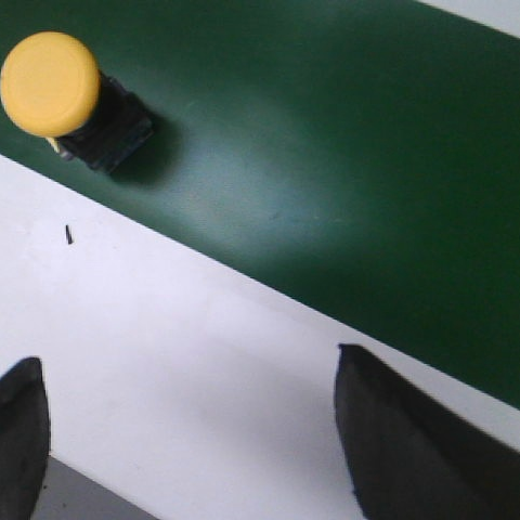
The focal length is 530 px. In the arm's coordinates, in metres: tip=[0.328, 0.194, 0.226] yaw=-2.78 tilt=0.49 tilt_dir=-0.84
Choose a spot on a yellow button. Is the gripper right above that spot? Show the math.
Yellow button: pixel (51, 76)
Going straight down, the gripper lands at: (263, 333)
Error right in the image ≈ -0.060 m
Error up in the image ≈ 0.100 m
Image right, in the arm's axes = (cos(yaw), sin(yaw)) = (cos(-2.78), sin(-2.78)) = (-0.935, -0.354)
Image up, in the arm's axes = (-sin(yaw), cos(yaw)) = (0.354, -0.935)
Move = error right * image right + error up * image up = -0.060 * (-0.935, -0.354) + 0.100 * (0.354, -0.935) = (0.091, -0.072) m
New position = tip + move = (0.328, 0.194) + (0.091, -0.072) = (0.419, 0.122) m
Length of the move = sqrt(0.091^2 + (-0.072)^2) = 0.116 m
Lined up (within 0.02 m)? 0.116 >= 0.02, so no
